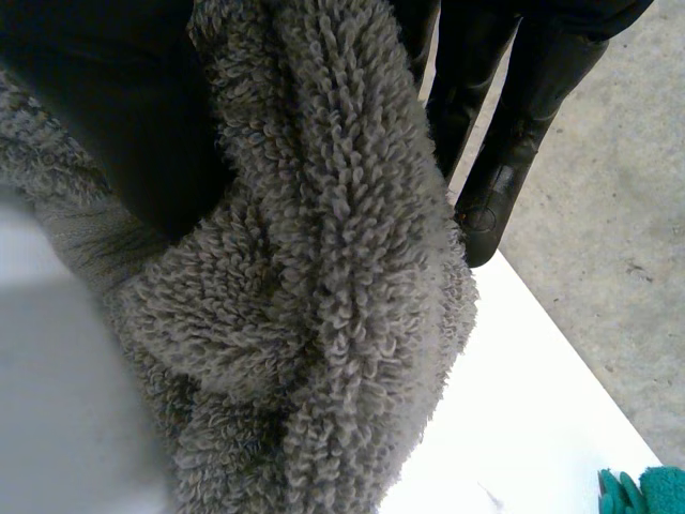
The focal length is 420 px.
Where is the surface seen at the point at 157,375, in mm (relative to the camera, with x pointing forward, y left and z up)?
(99, 43, -29)

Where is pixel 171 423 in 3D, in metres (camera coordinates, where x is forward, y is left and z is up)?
(0.098, 0.039, -0.040)

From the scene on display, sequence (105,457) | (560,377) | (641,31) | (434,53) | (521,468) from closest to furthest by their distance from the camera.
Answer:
(105,457)
(521,468)
(560,377)
(641,31)
(434,53)

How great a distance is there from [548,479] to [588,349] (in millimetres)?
325

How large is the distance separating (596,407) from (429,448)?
0.325 m

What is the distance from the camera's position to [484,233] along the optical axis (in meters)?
0.122

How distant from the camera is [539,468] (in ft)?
0.749

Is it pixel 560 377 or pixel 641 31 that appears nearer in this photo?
pixel 560 377

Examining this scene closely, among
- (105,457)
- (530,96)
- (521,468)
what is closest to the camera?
(105,457)

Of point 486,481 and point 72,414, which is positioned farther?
point 486,481

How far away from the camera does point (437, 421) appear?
0.185 m

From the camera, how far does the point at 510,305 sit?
40.2cm

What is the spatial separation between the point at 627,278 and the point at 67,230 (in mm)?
539

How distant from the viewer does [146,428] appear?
0.098 m

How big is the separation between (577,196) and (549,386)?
257 millimetres

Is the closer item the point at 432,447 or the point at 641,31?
the point at 432,447

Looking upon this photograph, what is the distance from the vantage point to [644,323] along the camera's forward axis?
1.530 feet

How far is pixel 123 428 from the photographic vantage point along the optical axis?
94 millimetres

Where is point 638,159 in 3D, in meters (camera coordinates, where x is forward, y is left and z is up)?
(0.458, -0.328, 0.104)

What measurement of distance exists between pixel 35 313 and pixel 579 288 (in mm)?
536

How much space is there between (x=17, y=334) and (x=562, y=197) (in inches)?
21.05

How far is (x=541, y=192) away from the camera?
51.0cm

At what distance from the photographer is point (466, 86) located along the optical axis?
12.6 cm
